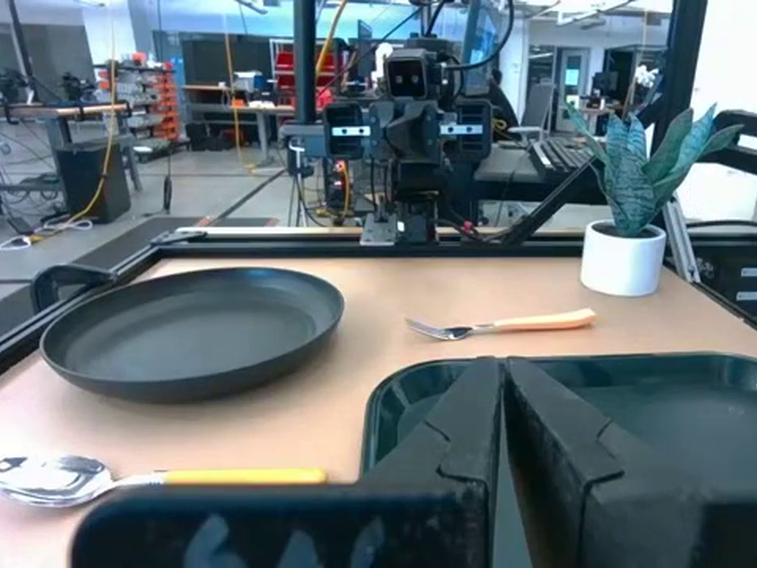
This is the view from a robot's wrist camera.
in-plane offset from the gripper axis to the spoon located at (46, 482) (meters; use signs: + is right and up):
-0.30, -0.20
the spoon located at (46, 482) ahead of fingertips along the approach axis (meters):
0.19
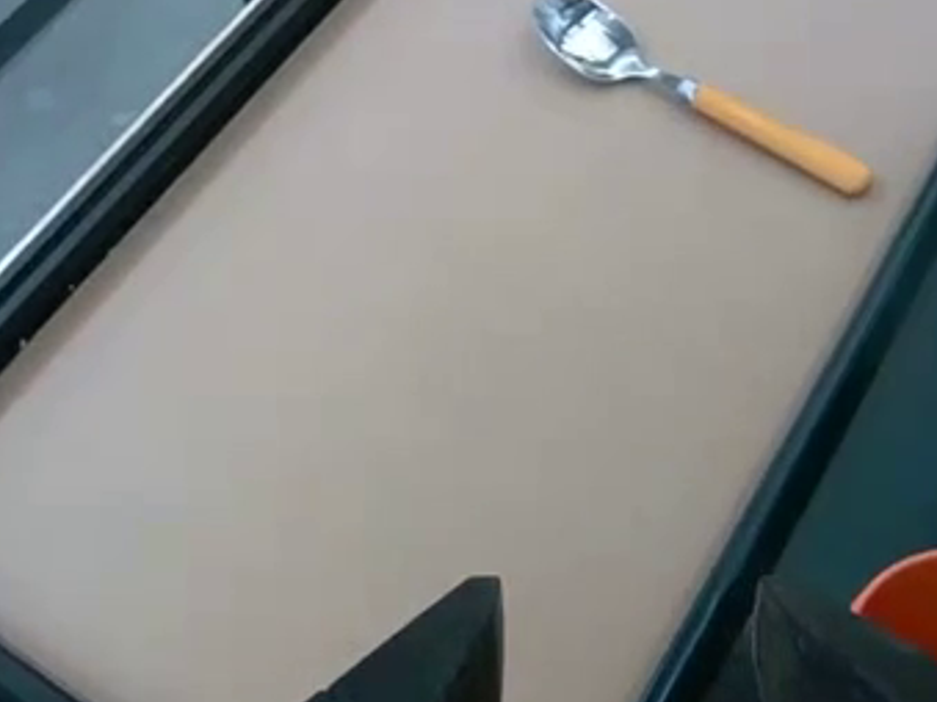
the spoon located at (587, 34) ahead of fingertips along the approach axis (meters):
0.40
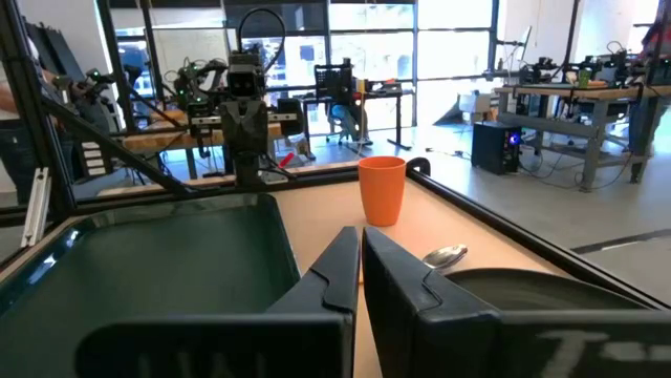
the cup located at (381, 168) ahead of fingertips along the approach axis (meters):
0.42
